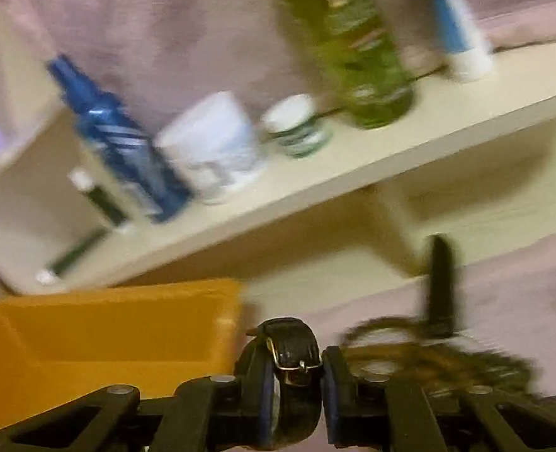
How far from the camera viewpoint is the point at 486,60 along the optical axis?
10.30 inches

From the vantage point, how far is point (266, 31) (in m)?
0.30

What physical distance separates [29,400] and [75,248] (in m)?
0.16

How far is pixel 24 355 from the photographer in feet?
1.33

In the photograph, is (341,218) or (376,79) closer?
(376,79)

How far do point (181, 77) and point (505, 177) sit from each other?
0.26 metres

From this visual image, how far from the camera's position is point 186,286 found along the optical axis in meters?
0.35

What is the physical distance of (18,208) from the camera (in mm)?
425

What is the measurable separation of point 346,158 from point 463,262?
108 millimetres

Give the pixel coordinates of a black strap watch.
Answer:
(292, 357)

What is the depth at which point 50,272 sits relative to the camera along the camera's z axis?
41.6cm

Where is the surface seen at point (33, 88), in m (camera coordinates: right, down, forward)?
(-0.220, -0.124, 0.370)

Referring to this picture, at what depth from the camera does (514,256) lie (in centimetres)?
27.6

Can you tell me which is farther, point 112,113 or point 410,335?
point 112,113

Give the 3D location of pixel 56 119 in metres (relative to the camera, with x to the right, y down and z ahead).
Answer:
(-0.202, -0.098, 0.390)

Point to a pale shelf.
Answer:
[361,162]

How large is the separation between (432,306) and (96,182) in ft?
0.94

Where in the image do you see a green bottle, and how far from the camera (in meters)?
(336, 17), 0.248 meters

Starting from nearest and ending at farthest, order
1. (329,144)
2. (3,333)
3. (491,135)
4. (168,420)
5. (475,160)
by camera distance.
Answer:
(168,420) < (491,135) < (329,144) < (475,160) < (3,333)

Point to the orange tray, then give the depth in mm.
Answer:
(97, 339), 378 mm

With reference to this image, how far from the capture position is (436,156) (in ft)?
0.83
